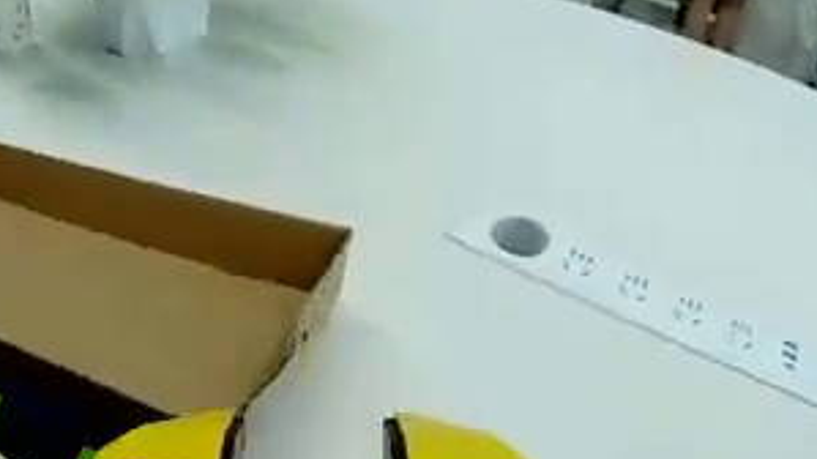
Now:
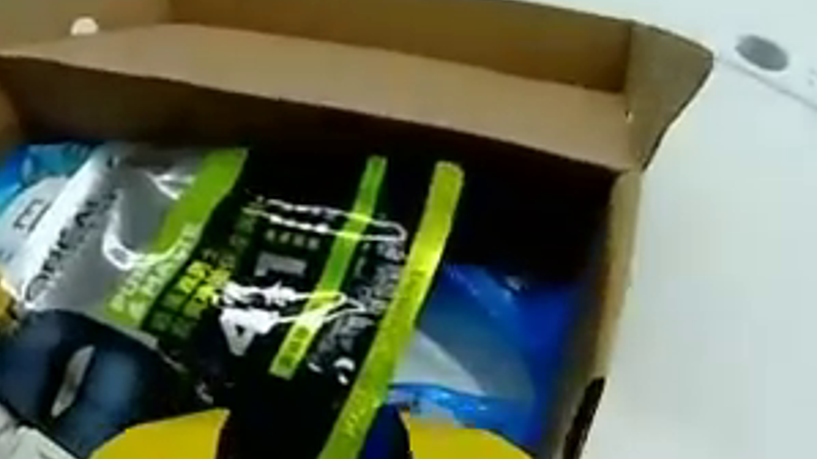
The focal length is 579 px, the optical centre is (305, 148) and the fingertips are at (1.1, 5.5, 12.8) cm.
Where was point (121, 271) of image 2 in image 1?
out of view
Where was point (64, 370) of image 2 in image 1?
out of view
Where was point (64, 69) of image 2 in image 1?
out of view
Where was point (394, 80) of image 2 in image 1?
[125, 289]
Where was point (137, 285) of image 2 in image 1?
out of view
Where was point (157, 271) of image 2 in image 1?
out of view
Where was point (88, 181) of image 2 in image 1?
out of view
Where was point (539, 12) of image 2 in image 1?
[270, 215]
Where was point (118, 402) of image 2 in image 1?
out of view
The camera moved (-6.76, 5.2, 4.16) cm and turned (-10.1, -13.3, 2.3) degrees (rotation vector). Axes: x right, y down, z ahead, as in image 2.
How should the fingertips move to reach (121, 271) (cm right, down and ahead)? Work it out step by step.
Same point in image 1: out of view, so can't triangulate
Estimated depth: about 18.0 cm
Right of the camera: about -6.0 cm
Down from the camera: about 4.0 cm
From the fingertips = (right, down, depth) - fingertips = (-6.0, 4.0, 18.0) - (1.1, 5.5, 12.8) = (-7.1, -1.5, 5.2) cm
Would closing now pinch that exact spot? no
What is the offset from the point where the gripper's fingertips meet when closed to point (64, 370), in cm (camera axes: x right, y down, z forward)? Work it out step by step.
Same point in image 1: out of view, so can't triangulate
Estimated depth: about 16.0 cm
Right of the camera: about -7.5 cm
Down from the camera: about 6.9 cm
From the fingertips = (right, down, depth) - fingertips = (-7.5, 6.9, 16.0) - (1.1, 5.5, 12.8) = (-8.6, 1.4, 3.2) cm
Would closing now pinch that exact spot? no
